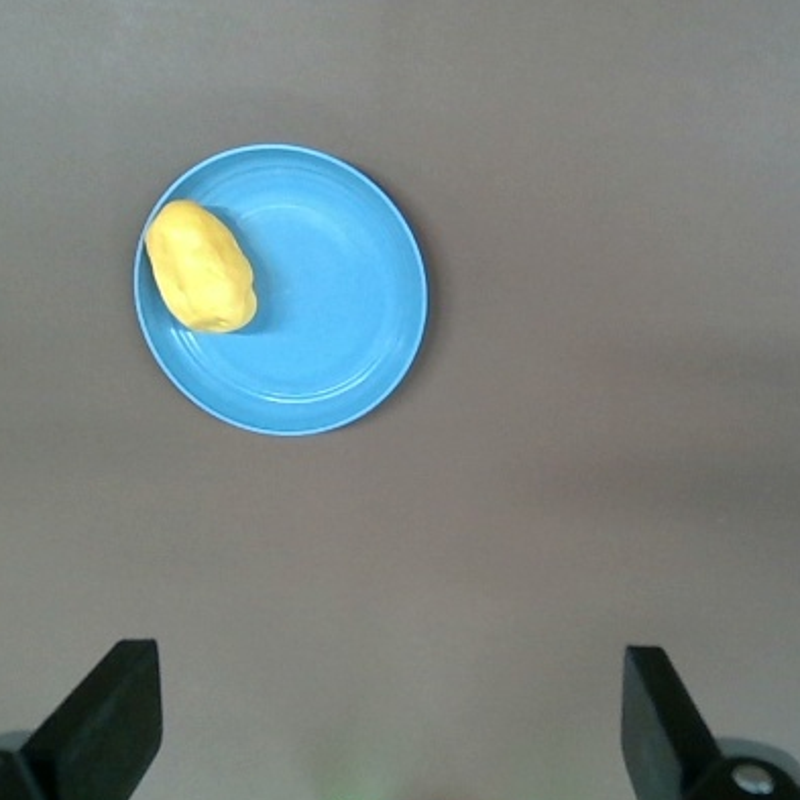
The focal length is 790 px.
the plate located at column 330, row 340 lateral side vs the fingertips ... left
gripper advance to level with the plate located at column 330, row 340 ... 0.400 metres
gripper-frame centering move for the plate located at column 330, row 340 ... left: 0.070 metres, up: 0.037 metres
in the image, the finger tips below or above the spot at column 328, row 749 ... above
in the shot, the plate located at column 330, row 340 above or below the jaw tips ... above
